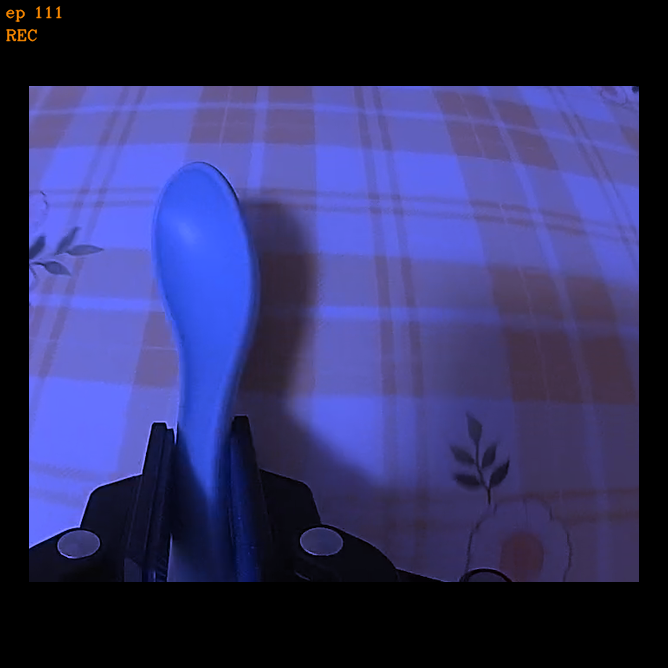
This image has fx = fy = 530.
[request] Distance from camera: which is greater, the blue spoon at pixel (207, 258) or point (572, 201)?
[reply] Point (572, 201) lies farther out.
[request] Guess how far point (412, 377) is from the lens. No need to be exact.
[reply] About 15 centimetres.
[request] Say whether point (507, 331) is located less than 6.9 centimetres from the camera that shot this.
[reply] No.
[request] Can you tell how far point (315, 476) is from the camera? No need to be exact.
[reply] The camera is 13 centimetres from point (315, 476).
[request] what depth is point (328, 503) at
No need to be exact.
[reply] It's 13 centimetres away.
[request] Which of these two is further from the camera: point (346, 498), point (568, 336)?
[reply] Looks like point (568, 336).
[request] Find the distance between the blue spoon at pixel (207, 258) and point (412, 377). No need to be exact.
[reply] Close to 6 centimetres.
